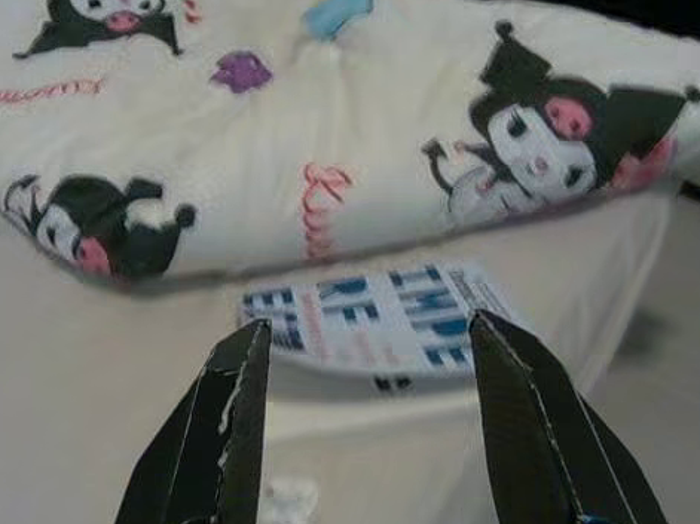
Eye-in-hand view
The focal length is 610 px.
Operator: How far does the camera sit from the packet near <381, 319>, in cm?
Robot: about 45 cm
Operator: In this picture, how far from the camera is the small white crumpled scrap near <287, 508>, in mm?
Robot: about 369 mm
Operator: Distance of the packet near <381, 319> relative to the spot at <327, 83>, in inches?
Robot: about 9 in
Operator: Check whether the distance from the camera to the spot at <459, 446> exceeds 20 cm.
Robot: yes
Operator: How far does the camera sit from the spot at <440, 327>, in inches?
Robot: about 17 in
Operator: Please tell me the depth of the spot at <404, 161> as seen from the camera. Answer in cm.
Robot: about 50 cm
